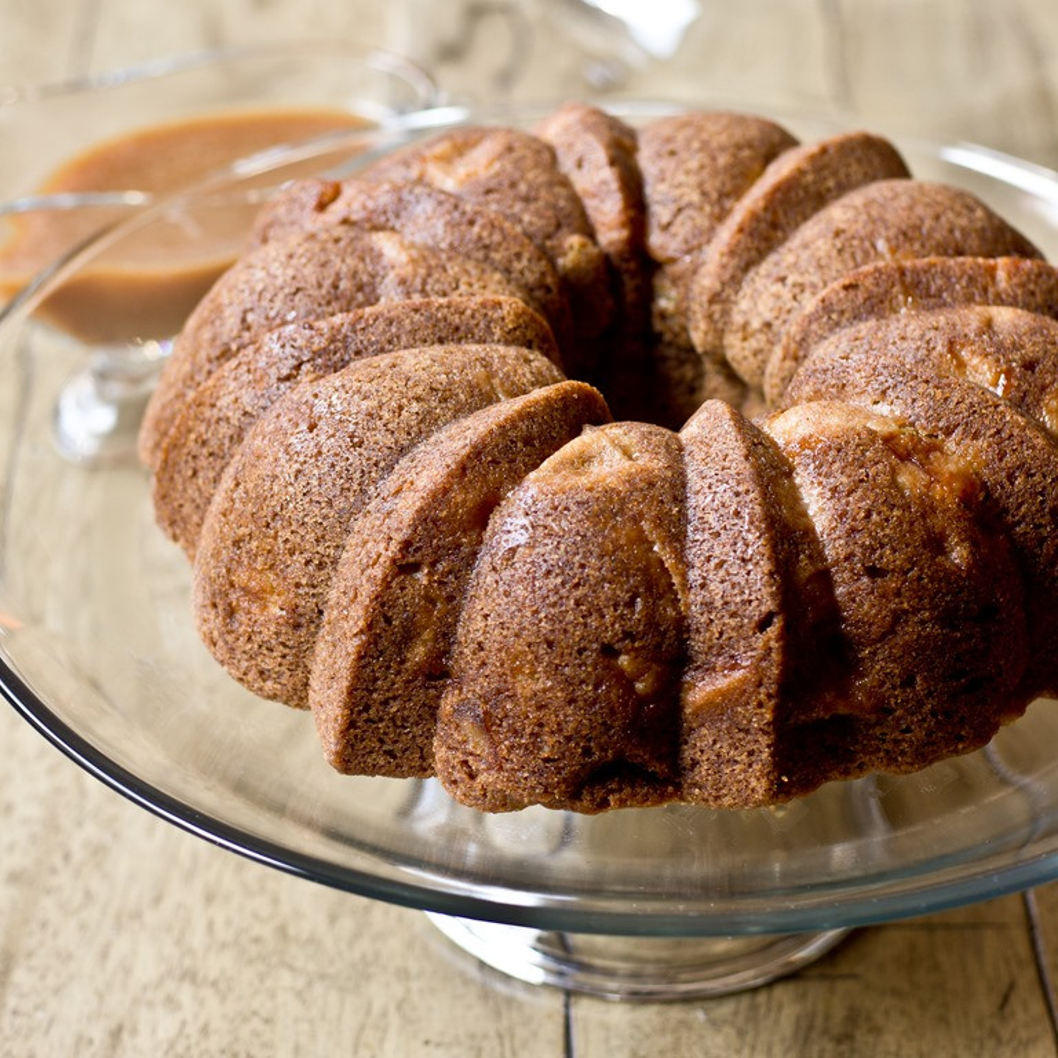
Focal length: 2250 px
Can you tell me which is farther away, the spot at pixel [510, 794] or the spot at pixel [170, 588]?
The spot at pixel [170, 588]
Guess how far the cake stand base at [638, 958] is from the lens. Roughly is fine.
Around 65 centimeters
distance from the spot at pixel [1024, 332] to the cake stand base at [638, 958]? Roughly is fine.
Around 21 centimeters
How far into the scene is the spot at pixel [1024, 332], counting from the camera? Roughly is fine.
Around 59 centimeters
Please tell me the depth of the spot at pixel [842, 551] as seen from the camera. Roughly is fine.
Around 55 centimeters
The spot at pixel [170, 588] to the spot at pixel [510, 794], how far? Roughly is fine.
Around 17 centimeters
